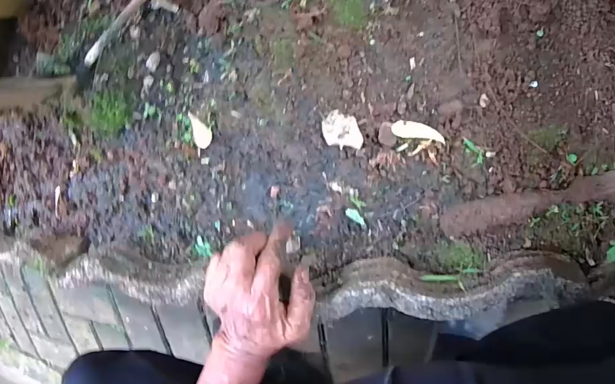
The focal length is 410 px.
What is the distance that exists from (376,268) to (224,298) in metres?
0.143

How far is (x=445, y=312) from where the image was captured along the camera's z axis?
35.4 cm

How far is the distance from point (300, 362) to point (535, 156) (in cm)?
53.7

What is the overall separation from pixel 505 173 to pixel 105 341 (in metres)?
0.883

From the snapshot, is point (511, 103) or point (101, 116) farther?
point (101, 116)

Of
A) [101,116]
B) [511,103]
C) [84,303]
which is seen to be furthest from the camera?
[84,303]

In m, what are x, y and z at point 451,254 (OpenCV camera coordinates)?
(0.146, 0.066, 0.394)

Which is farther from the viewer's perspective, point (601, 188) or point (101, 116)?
point (101, 116)

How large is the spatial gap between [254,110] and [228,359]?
0.244m

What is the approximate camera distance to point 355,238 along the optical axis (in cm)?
41.2

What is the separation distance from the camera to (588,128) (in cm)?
32.8

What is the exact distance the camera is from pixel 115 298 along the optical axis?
29.34 inches

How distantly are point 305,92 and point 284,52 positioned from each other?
4.3 cm

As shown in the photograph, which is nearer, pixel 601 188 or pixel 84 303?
pixel 601 188

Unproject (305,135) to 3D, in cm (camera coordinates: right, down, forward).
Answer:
(-0.2, -5.5, 39.1)

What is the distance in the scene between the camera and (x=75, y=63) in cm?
34.4

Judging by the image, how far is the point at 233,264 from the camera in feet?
1.092

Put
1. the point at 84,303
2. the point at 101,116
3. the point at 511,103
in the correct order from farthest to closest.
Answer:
the point at 84,303
the point at 101,116
the point at 511,103

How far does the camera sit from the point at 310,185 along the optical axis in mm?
416

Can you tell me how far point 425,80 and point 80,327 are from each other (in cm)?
92.3

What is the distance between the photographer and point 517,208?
13.31 inches

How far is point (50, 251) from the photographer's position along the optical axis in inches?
17.61

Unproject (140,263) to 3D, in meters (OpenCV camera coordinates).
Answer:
(-0.190, 0.083, 0.426)
